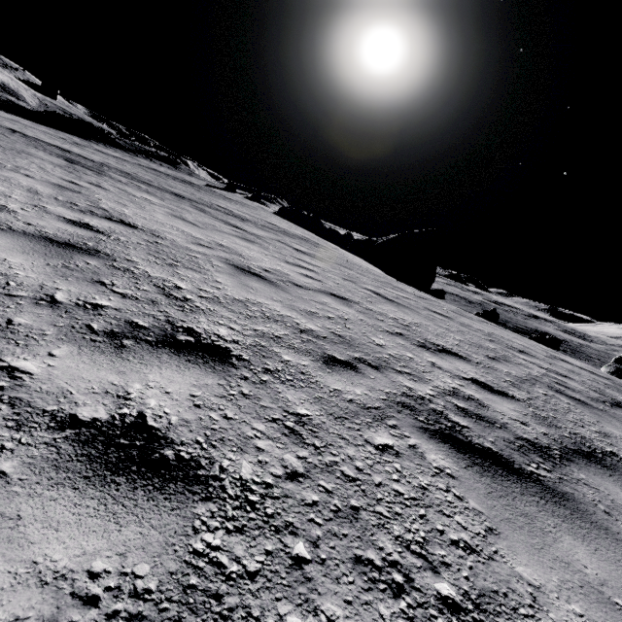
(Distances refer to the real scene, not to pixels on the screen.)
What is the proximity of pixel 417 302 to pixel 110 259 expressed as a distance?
26.7 ft

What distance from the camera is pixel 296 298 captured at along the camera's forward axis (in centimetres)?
479

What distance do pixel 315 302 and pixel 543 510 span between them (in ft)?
11.8

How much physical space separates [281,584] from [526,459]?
2.46 metres

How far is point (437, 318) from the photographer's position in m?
7.96

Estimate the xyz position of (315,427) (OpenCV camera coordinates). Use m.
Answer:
(0.03, 0.73, 1.95)

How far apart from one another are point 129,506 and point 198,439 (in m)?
0.42

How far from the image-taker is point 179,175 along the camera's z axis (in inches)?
1308

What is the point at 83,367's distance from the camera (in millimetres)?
1684

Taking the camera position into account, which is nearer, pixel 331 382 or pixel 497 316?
pixel 331 382

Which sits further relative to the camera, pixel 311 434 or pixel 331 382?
pixel 331 382

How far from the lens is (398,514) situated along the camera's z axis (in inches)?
60.6

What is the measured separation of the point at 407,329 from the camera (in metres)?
5.50

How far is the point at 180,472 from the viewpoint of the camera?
51.8 inches

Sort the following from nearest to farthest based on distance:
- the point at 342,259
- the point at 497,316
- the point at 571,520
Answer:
1. the point at 571,520
2. the point at 342,259
3. the point at 497,316

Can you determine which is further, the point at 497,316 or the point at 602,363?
the point at 602,363

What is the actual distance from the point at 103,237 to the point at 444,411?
4.52 m

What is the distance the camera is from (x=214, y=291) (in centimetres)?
368

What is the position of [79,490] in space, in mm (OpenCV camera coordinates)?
(-825, 638, 1106)

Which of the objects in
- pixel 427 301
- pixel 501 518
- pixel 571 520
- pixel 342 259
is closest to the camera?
pixel 501 518

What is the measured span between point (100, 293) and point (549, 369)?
8244 millimetres

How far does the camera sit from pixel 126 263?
11.3ft

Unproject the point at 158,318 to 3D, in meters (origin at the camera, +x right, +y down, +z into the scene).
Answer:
(-1.24, 0.06, 2.53)
